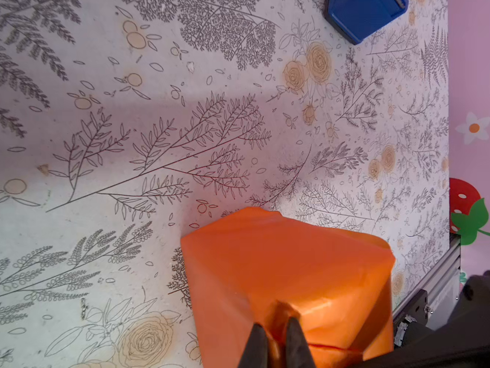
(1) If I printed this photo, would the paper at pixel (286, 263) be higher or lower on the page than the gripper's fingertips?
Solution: higher
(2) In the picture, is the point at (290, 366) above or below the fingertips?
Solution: below
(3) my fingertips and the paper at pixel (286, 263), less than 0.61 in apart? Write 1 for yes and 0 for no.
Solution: 0
